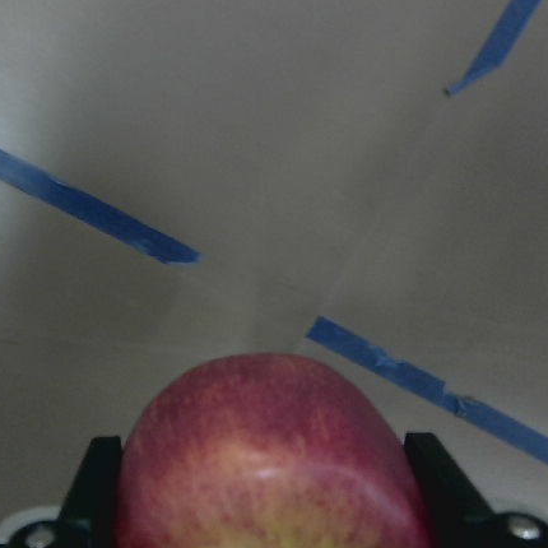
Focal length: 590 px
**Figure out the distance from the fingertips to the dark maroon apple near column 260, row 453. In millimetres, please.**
21

